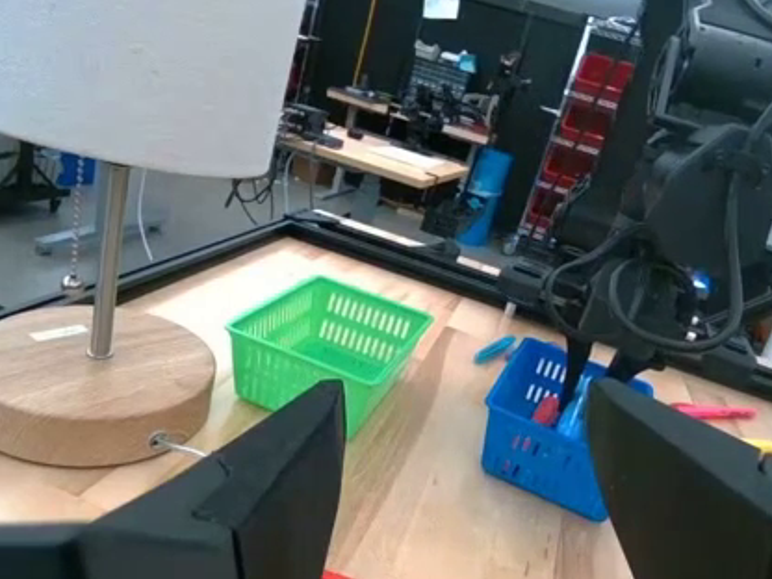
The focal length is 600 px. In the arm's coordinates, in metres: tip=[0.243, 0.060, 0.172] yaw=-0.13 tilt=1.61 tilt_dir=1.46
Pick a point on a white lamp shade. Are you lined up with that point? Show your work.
White lamp shade: at (117, 62)
Spot straight below the gripper: below the picture
Error right in the picture ≈ -0.158 m
Error up in the picture ≈ 0.181 m
Picture right, in the arm's axes = (cos(yaw), sin(yaw)) = (cos(-0.13), sin(-0.13)) = (0.992, -0.130)
Picture up, in the arm's axes = (-sin(yaw), cos(yaw)) = (0.130, 0.992)
Move = error right × picture right + error up × picture up = -0.158 × (0.992, -0.130) + 0.181 × (0.130, 0.992) = (-0.133, 0.200) m
Target = tip + move = (0.243, 0.060) + (-0.133, 0.200) = (0.110, 0.260) m
Length of the move = √((-0.133)² + 0.200²) = 0.240 m
Lined up (within 0.02 m)? 0.240 ≥ 0.02, so no
